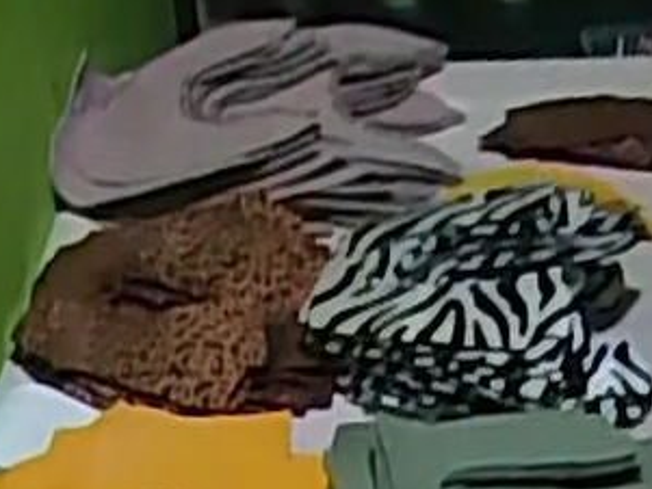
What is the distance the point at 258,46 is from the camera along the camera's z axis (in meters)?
1.00

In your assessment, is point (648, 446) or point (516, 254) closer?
point (648, 446)

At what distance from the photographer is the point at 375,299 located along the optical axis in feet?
2.71

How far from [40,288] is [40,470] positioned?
148 millimetres

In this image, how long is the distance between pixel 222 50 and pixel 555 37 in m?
0.45

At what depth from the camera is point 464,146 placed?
1031mm

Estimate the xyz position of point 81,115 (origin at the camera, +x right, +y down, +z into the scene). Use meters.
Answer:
(-0.158, -0.083, 1.012)

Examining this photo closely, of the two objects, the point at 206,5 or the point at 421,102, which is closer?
the point at 421,102

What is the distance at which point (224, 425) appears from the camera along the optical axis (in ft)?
2.53

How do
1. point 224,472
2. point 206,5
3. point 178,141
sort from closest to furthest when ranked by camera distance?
1. point 224,472
2. point 178,141
3. point 206,5

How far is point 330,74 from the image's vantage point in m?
1.03

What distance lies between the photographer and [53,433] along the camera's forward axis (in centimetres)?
80.0

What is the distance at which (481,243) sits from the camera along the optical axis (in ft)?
2.82

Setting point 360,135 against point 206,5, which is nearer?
point 360,135

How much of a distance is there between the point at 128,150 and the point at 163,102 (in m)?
0.04

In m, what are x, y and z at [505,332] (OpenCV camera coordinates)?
(0.088, 0.043, 0.786)

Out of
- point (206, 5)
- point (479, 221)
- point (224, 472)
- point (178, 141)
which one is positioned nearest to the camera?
point (224, 472)

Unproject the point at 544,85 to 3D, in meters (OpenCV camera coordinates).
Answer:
(0.145, -0.106, 1.072)

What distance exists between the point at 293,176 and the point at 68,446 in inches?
9.57

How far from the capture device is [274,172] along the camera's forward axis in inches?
36.99

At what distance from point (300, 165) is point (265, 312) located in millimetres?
123

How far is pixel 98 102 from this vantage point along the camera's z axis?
102.1cm

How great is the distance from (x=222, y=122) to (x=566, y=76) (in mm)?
247
